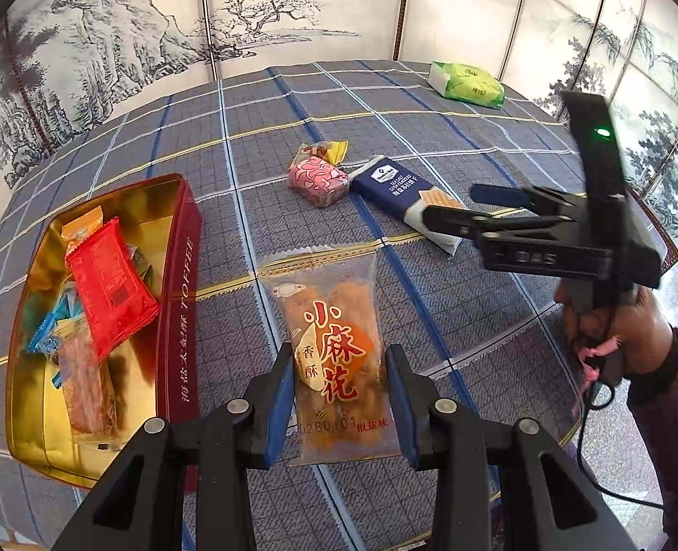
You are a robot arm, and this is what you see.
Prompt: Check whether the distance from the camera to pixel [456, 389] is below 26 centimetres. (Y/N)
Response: Y.

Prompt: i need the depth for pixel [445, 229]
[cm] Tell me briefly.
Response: Pixel [445, 229] is at a depth of 18.3 centimetres.

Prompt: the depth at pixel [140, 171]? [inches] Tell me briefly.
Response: In this image, the depth of pixel [140, 171] is roughly 11.2 inches.

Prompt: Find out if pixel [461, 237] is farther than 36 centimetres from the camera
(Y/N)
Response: N.

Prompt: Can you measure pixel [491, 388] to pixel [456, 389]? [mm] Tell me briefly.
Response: The estimated distance from pixel [456, 389] to pixel [491, 388] is 28 millimetres.

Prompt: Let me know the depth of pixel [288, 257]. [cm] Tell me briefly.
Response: Relative to the camera, pixel [288, 257] sits at a depth of 12.8 centimetres.

